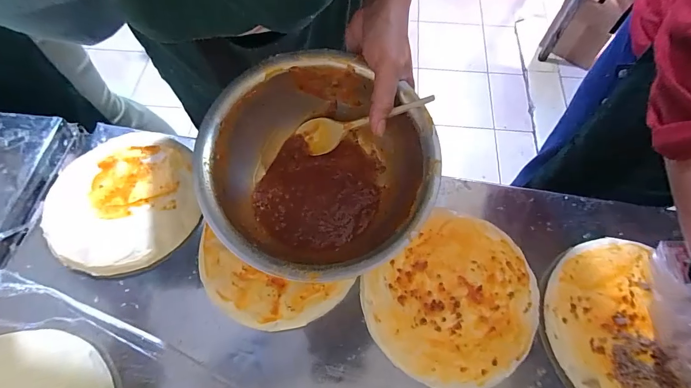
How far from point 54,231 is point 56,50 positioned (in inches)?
18.07

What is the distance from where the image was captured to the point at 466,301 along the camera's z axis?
39.8 centimetres

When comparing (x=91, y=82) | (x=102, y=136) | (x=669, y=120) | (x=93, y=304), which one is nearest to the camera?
(x=669, y=120)

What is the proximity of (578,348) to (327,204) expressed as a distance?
0.31 metres

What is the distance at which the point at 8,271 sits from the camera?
0.42 metres

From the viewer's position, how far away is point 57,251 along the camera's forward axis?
0.42 m

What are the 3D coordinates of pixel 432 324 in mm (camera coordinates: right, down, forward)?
(98, 146, 389)

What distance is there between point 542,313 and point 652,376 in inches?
4.34

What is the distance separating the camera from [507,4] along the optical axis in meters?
1.75

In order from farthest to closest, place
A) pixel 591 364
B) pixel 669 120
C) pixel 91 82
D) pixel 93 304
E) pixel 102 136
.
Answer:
pixel 91 82, pixel 102 136, pixel 93 304, pixel 591 364, pixel 669 120

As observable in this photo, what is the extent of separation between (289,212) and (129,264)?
235 millimetres

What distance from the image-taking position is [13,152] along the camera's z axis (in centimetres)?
49.6

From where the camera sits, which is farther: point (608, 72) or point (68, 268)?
point (608, 72)

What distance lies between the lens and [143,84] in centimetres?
147.2

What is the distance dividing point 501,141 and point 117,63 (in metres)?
1.59

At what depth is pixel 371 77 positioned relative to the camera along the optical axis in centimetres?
30.8

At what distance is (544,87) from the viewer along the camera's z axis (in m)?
1.47

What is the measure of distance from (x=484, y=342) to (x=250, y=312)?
26.2 cm

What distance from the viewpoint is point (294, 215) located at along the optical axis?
33.4 centimetres

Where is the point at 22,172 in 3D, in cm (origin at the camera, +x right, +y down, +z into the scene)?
(-45.2, -3.0, 48.5)

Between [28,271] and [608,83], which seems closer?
[28,271]

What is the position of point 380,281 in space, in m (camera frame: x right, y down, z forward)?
(0.042, 0.104, 0.410)

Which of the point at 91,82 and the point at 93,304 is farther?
the point at 91,82
